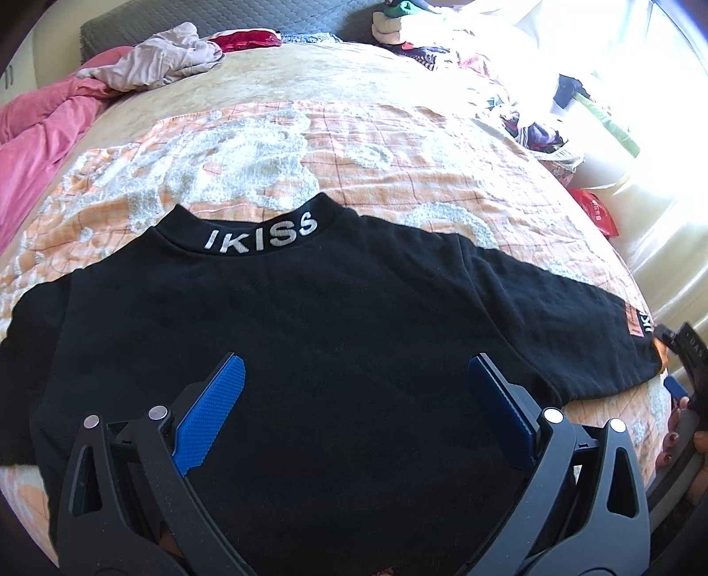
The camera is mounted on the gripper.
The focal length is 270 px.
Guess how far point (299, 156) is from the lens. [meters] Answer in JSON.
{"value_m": 0.293}

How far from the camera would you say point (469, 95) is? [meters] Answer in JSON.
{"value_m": 1.171}

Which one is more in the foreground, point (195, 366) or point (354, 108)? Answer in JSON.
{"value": "point (195, 366)"}

